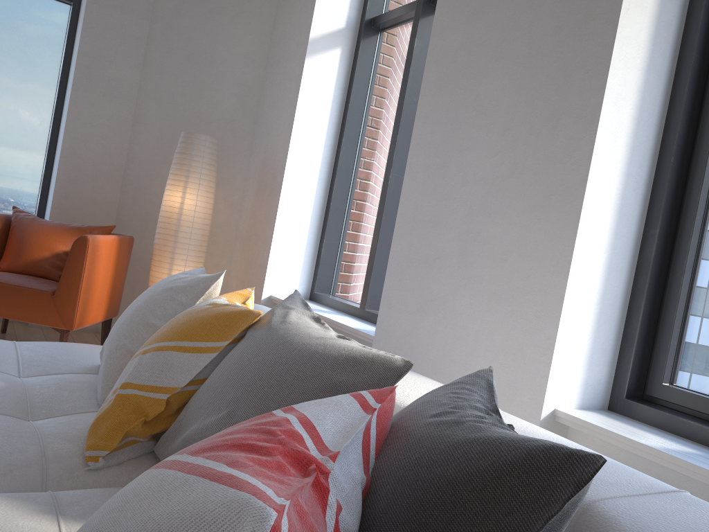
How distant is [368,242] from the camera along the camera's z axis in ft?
12.6

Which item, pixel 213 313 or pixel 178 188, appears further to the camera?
pixel 178 188

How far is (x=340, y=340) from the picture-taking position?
1239mm

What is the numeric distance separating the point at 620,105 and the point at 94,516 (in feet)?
6.41

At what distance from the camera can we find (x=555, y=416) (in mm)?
2023

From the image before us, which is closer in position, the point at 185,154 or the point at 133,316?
the point at 133,316

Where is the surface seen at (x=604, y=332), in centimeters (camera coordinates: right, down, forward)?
(85, 23, 210)

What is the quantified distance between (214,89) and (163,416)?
11.6 feet

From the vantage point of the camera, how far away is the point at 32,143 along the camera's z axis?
4.75 m

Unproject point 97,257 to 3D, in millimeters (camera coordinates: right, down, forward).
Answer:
(-1470, -50, 3519)

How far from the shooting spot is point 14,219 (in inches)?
152

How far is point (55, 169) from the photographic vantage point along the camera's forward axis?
454 centimetres

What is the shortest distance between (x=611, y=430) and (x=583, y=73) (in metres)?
1.15

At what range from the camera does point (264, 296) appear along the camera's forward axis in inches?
155

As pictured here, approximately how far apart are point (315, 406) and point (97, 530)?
0.30 meters

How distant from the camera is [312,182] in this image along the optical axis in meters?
4.02

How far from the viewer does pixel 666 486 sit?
3.13ft

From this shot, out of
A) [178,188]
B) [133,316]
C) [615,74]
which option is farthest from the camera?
[178,188]

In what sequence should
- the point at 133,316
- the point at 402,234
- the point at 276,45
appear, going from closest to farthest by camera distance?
the point at 133,316 → the point at 402,234 → the point at 276,45

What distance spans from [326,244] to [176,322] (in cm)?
256

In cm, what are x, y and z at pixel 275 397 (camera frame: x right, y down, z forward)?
(-15, 25, 115)

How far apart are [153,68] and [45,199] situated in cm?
131
